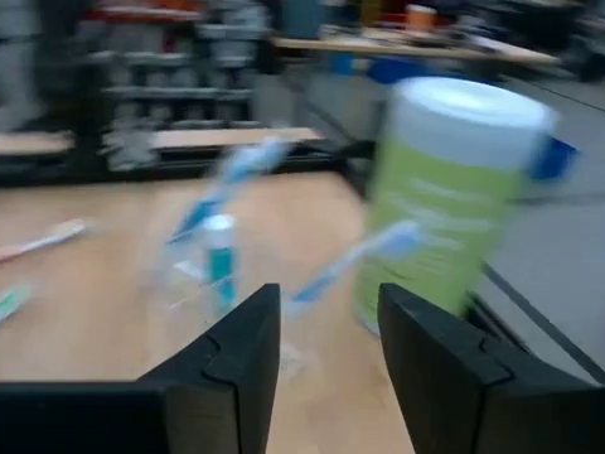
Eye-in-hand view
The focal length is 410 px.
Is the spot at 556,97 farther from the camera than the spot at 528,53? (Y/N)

Y

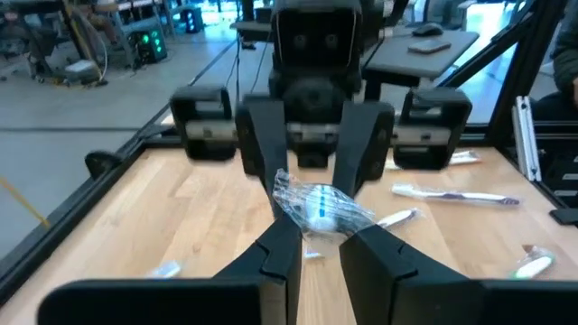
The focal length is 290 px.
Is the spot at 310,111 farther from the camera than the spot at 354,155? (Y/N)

Y

